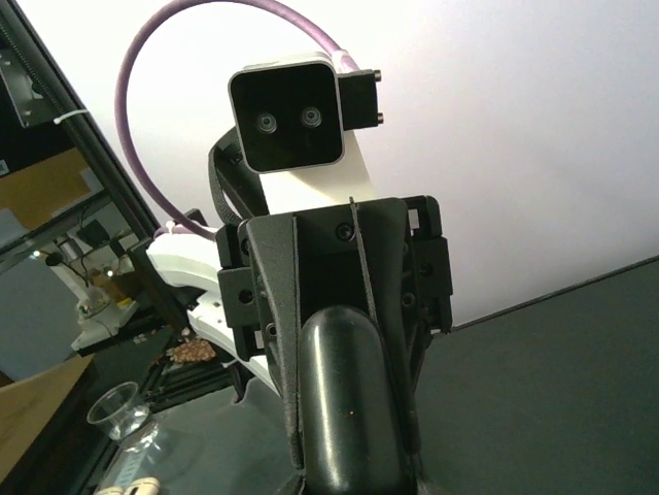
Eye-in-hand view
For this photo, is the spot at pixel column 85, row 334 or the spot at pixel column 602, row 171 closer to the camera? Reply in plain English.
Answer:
The spot at pixel column 602, row 171 sits closer.
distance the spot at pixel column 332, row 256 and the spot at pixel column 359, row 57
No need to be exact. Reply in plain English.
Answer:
It comes to 0.50m.
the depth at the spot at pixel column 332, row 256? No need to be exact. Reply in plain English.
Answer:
Looks like 0.19m.
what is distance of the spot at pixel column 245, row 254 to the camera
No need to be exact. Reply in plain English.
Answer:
Roughly 0.20m from the viewpoint.
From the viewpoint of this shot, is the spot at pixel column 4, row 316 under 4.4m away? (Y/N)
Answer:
Y.
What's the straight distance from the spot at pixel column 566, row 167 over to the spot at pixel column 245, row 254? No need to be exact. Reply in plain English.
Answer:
Close to 0.62m.
